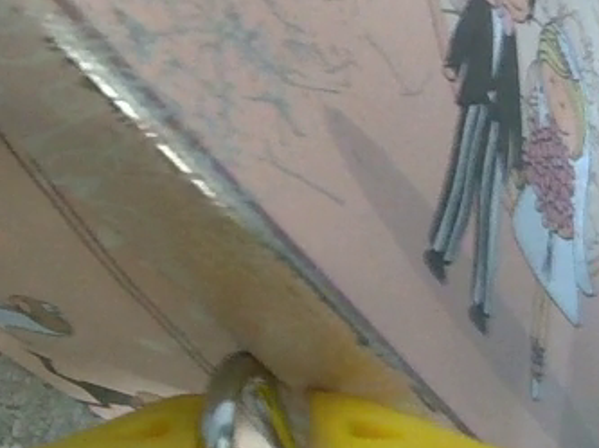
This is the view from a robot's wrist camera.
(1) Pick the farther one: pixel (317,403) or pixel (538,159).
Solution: Pixel (538,159).
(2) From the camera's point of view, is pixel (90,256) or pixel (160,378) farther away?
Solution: Pixel (160,378).
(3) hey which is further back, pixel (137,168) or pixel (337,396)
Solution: Pixel (337,396).
